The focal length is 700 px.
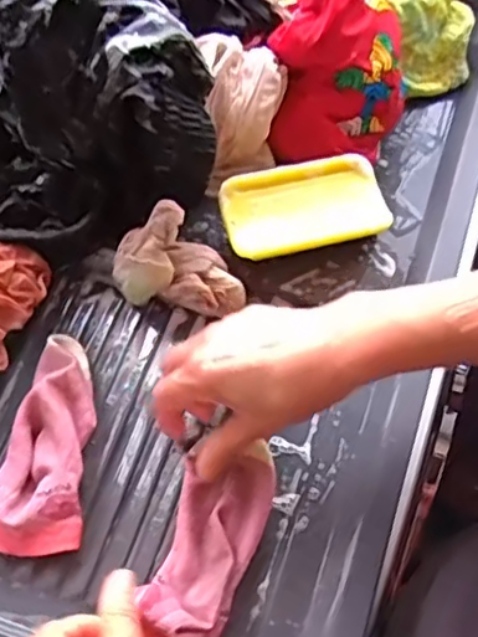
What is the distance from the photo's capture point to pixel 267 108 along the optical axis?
1.752ft

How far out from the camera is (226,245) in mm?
523

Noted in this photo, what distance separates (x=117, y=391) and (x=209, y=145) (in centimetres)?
17.8

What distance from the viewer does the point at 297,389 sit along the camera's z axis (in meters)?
0.39

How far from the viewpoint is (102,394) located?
487 mm

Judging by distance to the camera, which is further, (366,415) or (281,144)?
(281,144)

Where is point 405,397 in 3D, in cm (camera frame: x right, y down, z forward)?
(11.0, 5.3, 46.0)

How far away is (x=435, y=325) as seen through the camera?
0.37 meters

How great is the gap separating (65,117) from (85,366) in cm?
16.8

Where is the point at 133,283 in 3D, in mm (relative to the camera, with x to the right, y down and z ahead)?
(-73, -23, 496)

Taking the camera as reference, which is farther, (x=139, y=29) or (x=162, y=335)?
(x=162, y=335)

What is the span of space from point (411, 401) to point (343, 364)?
0.326ft

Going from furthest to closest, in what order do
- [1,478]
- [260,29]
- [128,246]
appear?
[260,29], [128,246], [1,478]

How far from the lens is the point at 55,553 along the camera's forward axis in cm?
43.1

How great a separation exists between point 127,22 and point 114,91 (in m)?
0.05

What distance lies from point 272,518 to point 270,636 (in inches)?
2.93

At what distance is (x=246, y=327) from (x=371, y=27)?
25.4 centimetres

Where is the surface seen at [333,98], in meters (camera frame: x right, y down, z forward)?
(0.071, -0.163, 0.547)

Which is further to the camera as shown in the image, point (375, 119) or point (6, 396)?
point (375, 119)

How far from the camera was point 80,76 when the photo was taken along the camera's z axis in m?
0.48

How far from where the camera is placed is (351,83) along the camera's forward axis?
0.54 metres

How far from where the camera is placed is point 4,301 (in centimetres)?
48.7

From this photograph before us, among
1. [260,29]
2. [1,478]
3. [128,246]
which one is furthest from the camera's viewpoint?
[260,29]
